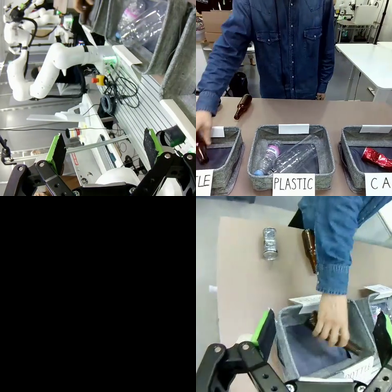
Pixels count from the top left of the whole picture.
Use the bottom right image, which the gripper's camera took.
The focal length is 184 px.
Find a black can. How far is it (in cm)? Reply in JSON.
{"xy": [269, 243], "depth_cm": 61.9}
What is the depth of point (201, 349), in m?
0.974
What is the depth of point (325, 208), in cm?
47.6
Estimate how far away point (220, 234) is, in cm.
60.9
